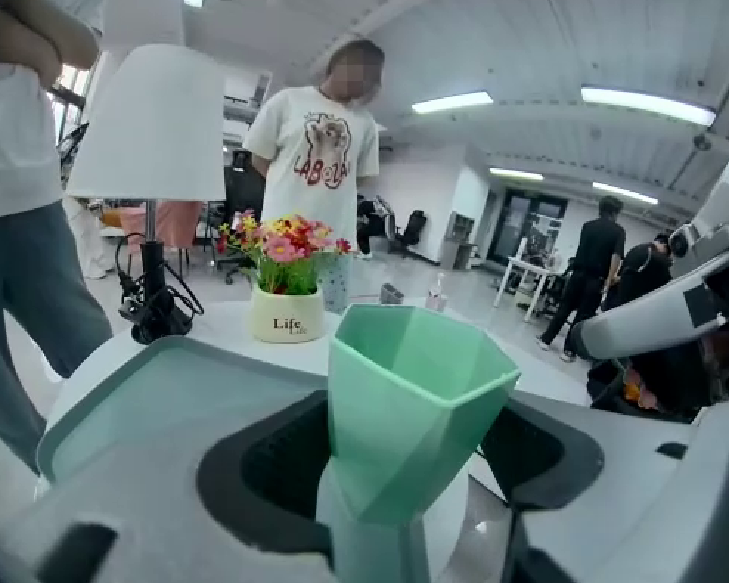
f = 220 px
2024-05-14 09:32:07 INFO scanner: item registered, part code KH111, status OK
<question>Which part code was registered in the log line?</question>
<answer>KH111</answer>
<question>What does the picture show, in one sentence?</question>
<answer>It shows a close view of a green container near a table with a lamp and flowers, with people standing around a bright workspace.</answer>
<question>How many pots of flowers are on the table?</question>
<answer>One</answer>
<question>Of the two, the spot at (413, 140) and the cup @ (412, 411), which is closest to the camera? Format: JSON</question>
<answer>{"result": "cup @ (412, 411)"}</answer>
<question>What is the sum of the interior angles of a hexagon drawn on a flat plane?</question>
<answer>The interior angles of a hexagon add up to 720 degrees.</answer>
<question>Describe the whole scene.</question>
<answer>A green, angular cup-like container is in front of the camera, near a white table with a tray, a lamp and a pot of colourful flowers. A person in a white printed T-shirt stands behind the table, and another person is partly visible at the left. Farther back in the bright indoor room are people in dark clothes, a desk and office chairs.</answer>
